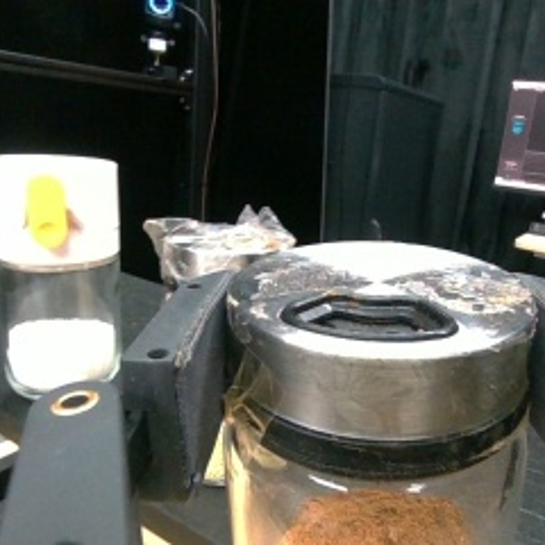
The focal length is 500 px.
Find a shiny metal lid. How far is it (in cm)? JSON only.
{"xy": [366, 307], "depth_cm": 8.3}
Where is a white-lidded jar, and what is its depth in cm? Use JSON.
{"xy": [53, 191], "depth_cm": 21.9}
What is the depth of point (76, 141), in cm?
124.1
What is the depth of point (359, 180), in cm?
154.3
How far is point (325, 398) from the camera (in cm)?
6.9
